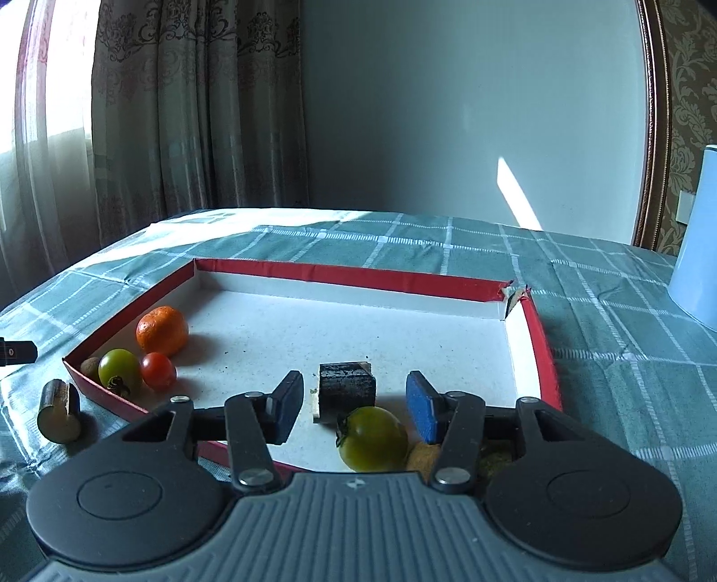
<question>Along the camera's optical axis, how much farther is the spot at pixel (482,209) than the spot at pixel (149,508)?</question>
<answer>96.4 centimetres</answer>
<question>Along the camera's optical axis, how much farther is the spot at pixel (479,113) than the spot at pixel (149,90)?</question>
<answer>20.1 centimetres</answer>
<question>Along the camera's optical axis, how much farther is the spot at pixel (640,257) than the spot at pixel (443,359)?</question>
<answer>20.3 centimetres</answer>
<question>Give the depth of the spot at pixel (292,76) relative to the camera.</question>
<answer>110.6 centimetres</answer>
